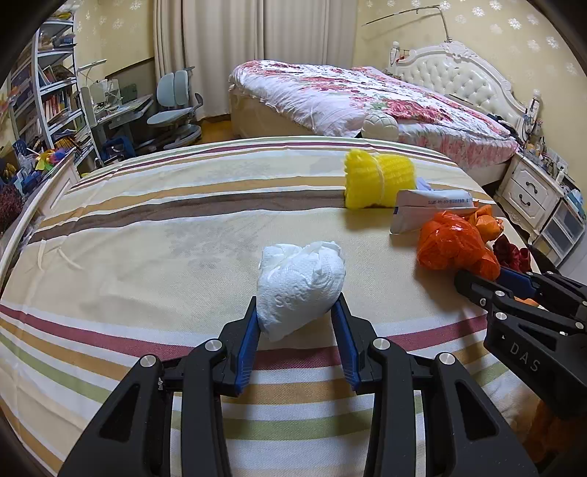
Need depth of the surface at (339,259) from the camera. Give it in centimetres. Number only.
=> 11.1
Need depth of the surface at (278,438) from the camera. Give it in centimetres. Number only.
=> 8.2
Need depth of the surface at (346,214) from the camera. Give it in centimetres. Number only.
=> 19.6
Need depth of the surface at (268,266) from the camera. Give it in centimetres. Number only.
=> 11.1
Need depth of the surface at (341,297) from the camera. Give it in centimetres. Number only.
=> 10.9
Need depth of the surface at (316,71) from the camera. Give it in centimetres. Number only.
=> 146.9
